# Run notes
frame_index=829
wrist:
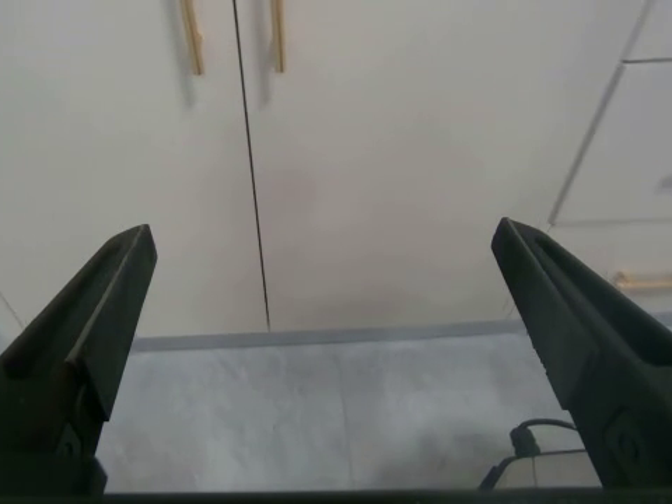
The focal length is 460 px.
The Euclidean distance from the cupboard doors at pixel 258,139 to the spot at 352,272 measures 0.255 m.
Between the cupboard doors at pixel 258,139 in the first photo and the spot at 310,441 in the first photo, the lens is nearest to the cupboard doors at pixel 258,139 in the first photo.
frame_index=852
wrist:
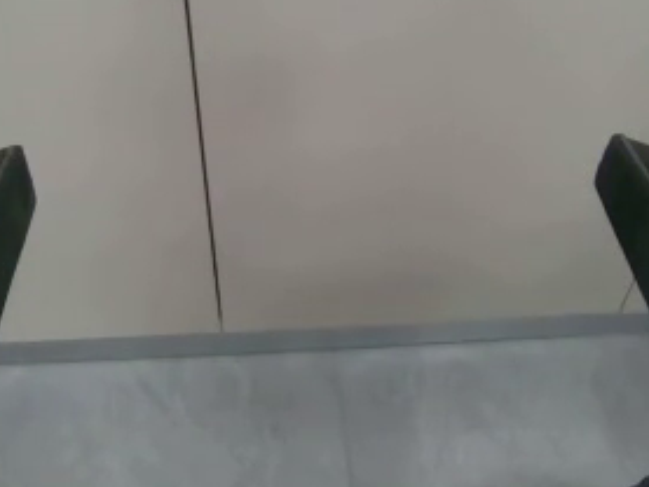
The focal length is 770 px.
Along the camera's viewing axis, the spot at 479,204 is 0.664 m out.
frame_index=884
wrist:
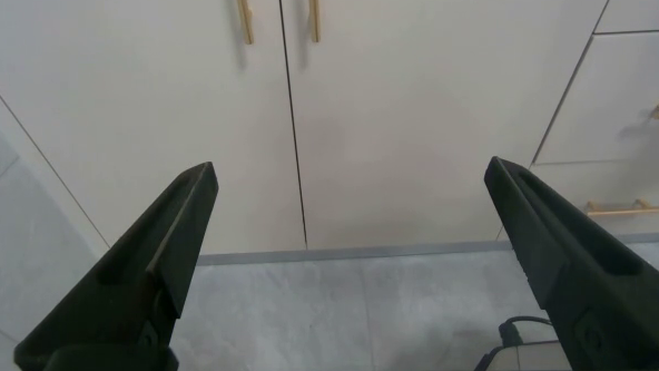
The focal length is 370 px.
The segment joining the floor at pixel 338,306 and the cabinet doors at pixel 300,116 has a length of 0.435 m.
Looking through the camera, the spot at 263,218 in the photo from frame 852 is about 0.648 m away.
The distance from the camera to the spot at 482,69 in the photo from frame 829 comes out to 0.492 m.
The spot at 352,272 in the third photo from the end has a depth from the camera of 0.678 m.
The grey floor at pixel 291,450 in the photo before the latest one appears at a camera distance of 0.785 m.
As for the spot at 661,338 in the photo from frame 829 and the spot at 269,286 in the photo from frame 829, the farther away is the spot at 269,286 in the photo from frame 829.
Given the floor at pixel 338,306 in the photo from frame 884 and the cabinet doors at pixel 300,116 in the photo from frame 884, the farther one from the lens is the floor.
